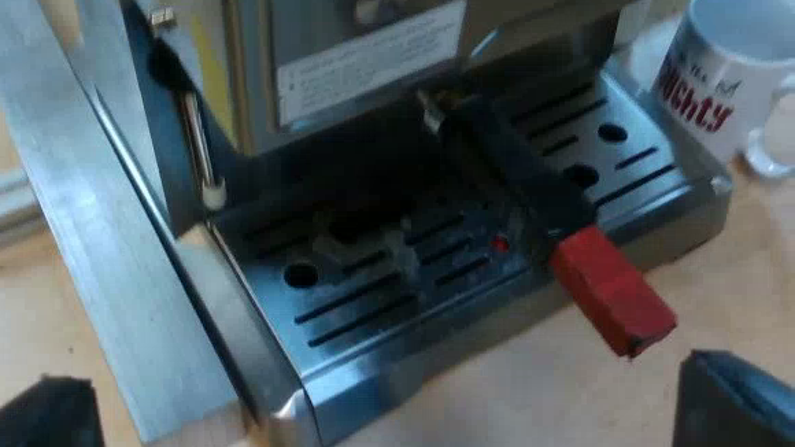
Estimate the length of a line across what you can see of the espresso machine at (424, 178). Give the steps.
Physical size ≈ 36.3 cm
Edges: (129, 178), (729, 178)
Size in pixels = 729 − 129 = 600 px
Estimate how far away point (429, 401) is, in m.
0.476
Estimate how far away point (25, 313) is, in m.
0.497
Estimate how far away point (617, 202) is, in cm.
49.3
